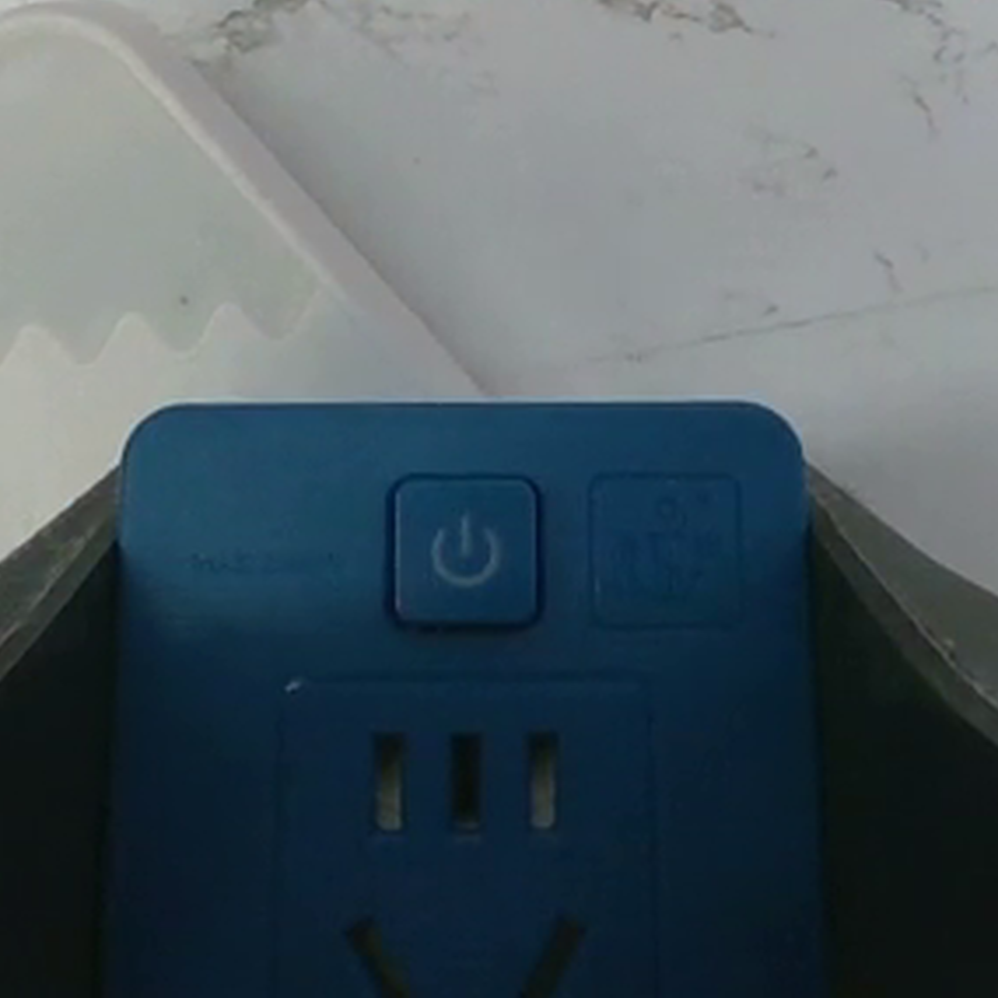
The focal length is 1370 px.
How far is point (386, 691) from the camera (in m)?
0.11
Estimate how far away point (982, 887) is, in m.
0.08
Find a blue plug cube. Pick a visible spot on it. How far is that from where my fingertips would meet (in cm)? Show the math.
Where the fingertips would meet: pixel (469, 506), depth ≈ 14.9 cm
Blue plug cube: pixel (467, 870), depth ≈ 10.8 cm
Ahead = object depth − fingertip depth = 10.8 − 14.9 = -4.1 cm
Right of the fingertips ≈ 0.0 cm
Down from the fingertips ≈ 2.3 cm
Total distance = √(ahead² + right² + down²) = √((-4.1)² + 0.0² + 2.3²) = 4.7 cm
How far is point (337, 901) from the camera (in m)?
0.11
